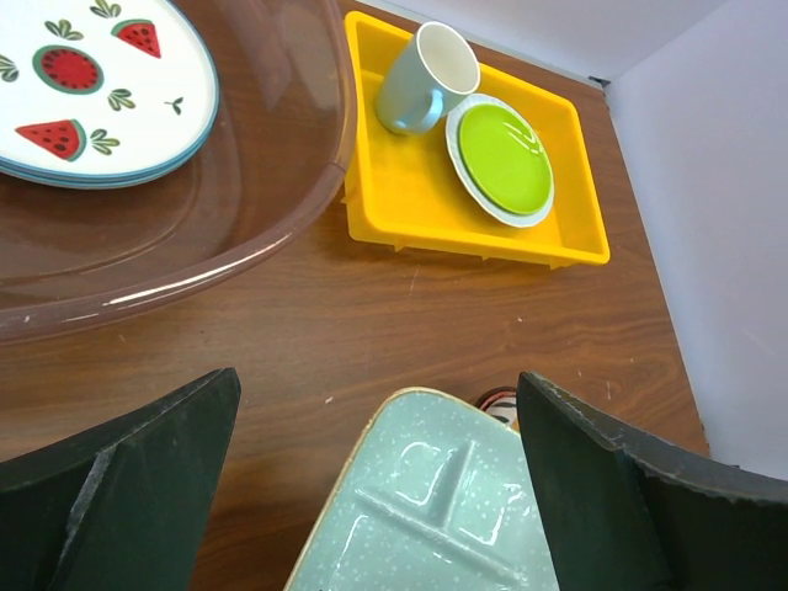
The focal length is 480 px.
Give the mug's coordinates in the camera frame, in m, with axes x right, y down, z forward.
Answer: (0.036, -0.239, 0.505)
